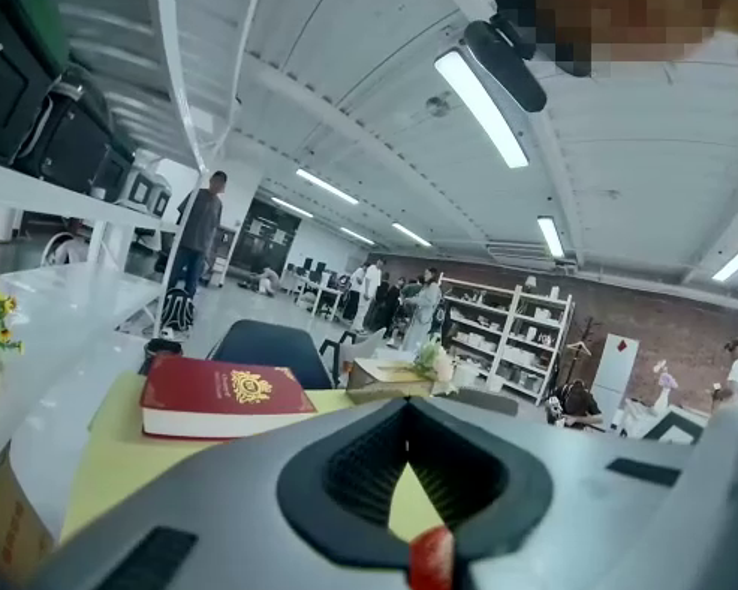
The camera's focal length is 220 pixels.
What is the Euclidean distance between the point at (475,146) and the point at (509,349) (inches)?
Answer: roughly 134.2 in
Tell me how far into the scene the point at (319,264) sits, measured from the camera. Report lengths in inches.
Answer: roughly 189.2 in
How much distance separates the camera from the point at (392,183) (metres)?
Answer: roughly 3.486 m
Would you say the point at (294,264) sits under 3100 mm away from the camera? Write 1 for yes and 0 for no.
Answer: 0
